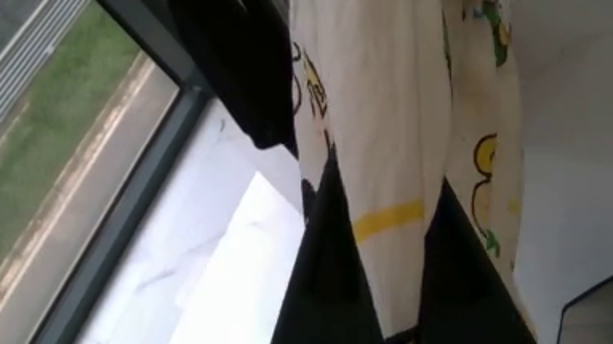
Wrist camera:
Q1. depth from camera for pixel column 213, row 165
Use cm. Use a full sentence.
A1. Measured from the camera, pixel column 213, row 165 is 126.9 cm away.

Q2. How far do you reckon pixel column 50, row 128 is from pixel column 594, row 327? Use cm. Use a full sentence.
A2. Measured point to point, pixel column 50, row 128 and pixel column 594, row 327 are 111.7 cm apart.

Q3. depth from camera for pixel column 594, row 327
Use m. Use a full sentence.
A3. Pixel column 594, row 327 has a depth from the camera of 0.717 m.

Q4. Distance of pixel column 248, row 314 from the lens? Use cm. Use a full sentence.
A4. In this image, the depth of pixel column 248, row 314 is roughly 105.2 cm.

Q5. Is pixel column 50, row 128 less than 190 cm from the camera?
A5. yes

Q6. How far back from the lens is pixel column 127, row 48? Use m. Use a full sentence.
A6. The distance between the lens and pixel column 127, row 48 is 1.272 m.

